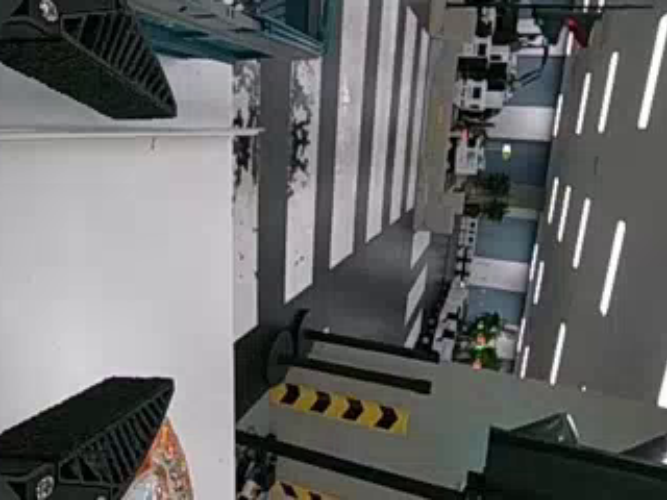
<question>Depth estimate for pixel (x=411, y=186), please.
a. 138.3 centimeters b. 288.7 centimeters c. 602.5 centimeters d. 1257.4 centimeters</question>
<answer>c</answer>
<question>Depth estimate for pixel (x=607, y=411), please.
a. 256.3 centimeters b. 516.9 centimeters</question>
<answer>a</answer>
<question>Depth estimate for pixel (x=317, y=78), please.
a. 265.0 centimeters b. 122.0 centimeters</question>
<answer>a</answer>
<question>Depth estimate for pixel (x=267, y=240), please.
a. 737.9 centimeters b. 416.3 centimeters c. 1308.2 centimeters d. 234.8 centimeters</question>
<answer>d</answer>
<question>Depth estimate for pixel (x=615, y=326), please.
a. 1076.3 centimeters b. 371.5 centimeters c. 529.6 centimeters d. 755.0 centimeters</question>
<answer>c</answer>
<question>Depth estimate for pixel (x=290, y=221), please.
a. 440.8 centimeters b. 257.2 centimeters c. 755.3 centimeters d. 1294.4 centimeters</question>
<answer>b</answer>
